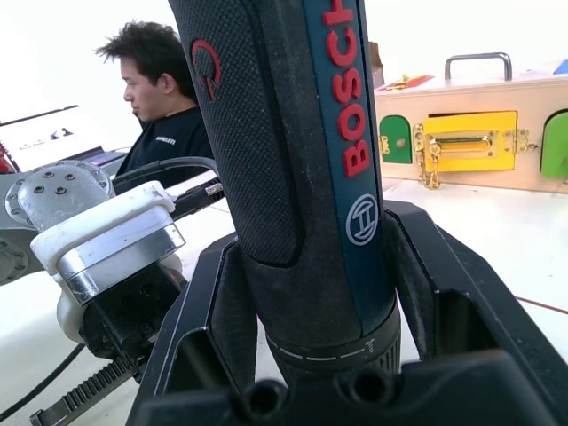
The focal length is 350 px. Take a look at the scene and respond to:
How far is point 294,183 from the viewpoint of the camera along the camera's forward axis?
0.213 ft

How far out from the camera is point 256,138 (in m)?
0.064

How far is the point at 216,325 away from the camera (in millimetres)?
63

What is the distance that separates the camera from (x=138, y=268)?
0.408 feet

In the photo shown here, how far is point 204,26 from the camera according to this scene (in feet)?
0.198

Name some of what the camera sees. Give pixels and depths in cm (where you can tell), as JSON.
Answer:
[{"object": "person", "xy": [161, 98]}, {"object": "screwdriver", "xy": [302, 177], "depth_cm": 6.4}]

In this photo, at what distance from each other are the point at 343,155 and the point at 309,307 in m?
0.034

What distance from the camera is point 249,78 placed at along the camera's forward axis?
6.0cm

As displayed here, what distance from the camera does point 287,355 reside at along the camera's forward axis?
0.085 meters

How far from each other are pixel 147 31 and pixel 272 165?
3.317ft

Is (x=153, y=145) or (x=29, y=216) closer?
(x=29, y=216)

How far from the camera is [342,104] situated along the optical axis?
62mm

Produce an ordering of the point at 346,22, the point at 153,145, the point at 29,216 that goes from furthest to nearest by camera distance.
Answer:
the point at 153,145 → the point at 29,216 → the point at 346,22

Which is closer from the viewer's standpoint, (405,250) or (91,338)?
(405,250)

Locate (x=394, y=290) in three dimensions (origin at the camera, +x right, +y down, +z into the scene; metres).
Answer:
(0.026, 0.018, 0.082)

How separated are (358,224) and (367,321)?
0.025m

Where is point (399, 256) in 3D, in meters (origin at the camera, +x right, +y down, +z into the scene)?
(0.024, 0.009, 0.073)
